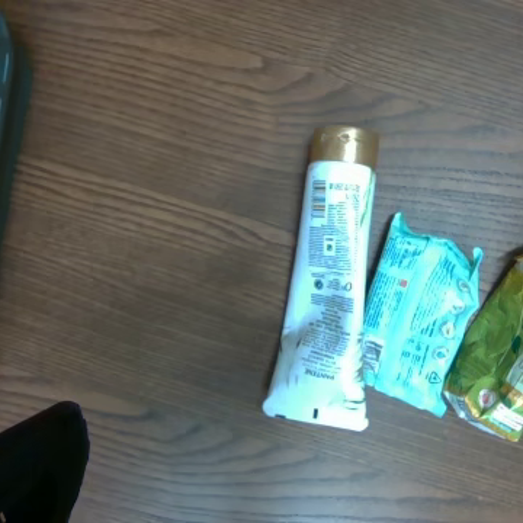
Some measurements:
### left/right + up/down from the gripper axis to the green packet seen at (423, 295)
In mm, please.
Right by 70 millimetres / down by 100 millimetres

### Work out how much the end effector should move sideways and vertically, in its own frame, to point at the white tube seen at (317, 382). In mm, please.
Left by 7 millimetres / down by 149 millimetres

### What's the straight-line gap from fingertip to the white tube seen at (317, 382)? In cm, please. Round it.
24 centimetres

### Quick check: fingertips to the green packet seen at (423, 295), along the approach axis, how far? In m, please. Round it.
0.23 metres

